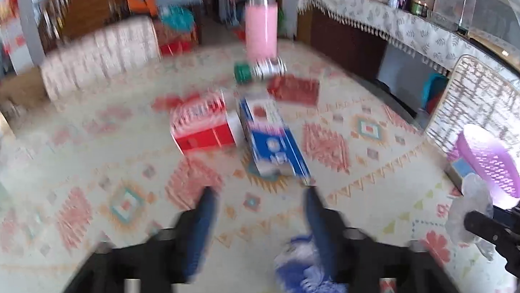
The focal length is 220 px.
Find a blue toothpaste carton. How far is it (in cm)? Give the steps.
Position in the image: (275, 150)
Edge pixels: (251, 152), (291, 133)
Apparent span = √((291 - 251)² + (152 - 133)²) = 44 px
Real span ≈ 5.4 cm
Depth = focal length · real span / apparent span = 220 · 5.4 / 44 = 27.0 cm
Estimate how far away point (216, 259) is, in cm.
19.0
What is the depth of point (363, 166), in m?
0.277
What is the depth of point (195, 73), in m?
0.482
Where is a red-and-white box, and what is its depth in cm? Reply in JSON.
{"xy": [200, 124], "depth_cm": 26.6}
